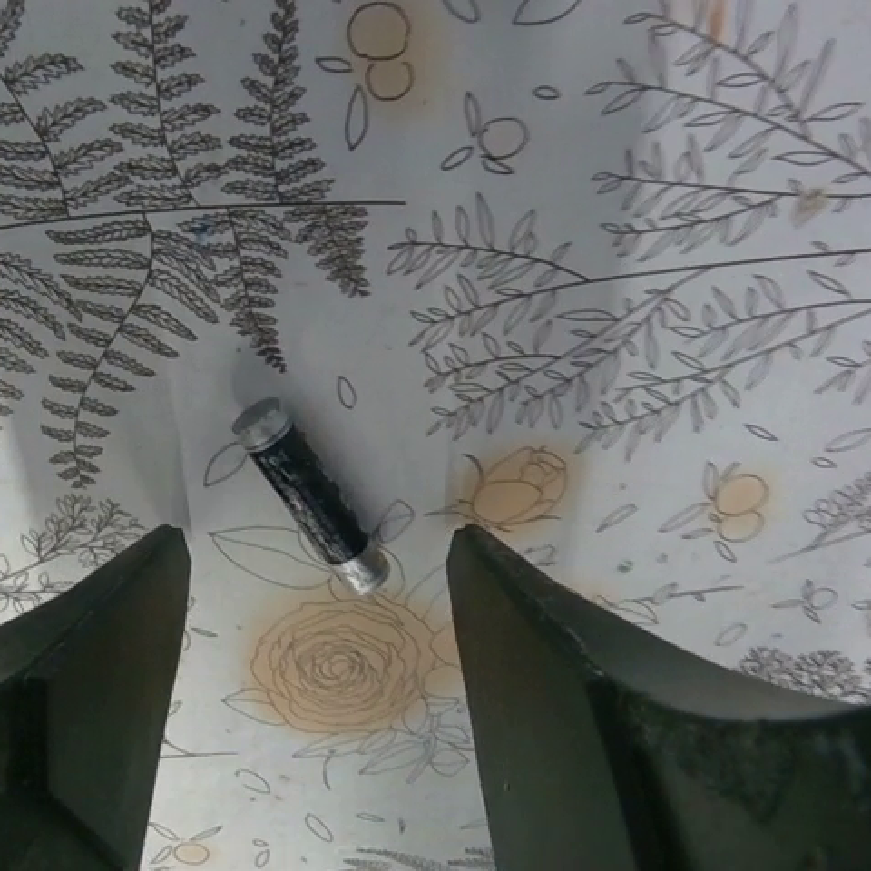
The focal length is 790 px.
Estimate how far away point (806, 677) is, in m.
0.180
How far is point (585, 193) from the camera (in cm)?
12.4
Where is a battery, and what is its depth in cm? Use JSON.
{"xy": [278, 449], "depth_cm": 13.6}
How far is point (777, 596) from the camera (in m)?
0.167
